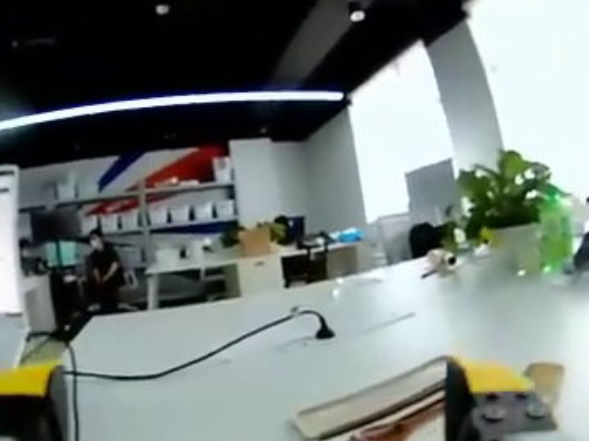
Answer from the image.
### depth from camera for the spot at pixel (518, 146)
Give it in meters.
Maybe 2.169 meters.

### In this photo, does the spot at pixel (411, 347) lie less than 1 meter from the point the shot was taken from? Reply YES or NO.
YES

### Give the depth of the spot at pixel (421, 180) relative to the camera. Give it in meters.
Somewhere near 2.903 meters.

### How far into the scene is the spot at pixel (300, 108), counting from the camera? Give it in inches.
192.1 inches.

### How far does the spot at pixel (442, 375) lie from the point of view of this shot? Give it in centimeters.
Estimated at 38.5 centimeters.

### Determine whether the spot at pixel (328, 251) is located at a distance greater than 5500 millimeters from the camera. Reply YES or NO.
NO

